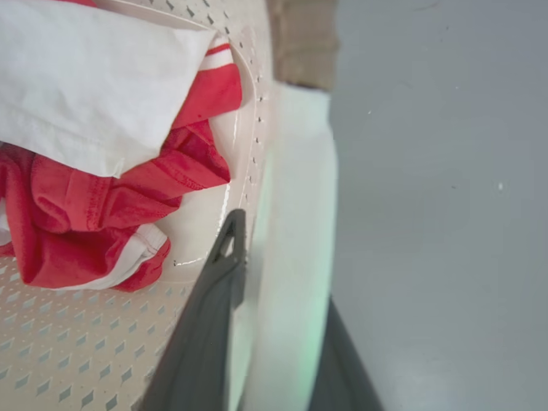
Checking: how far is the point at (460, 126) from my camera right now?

That's 0.216 metres.

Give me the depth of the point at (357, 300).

Its depth is about 0.264 metres.

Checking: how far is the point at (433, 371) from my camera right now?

Roughly 0.278 metres from the viewpoint.

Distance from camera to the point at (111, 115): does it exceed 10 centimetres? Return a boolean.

True

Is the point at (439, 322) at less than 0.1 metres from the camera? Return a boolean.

False

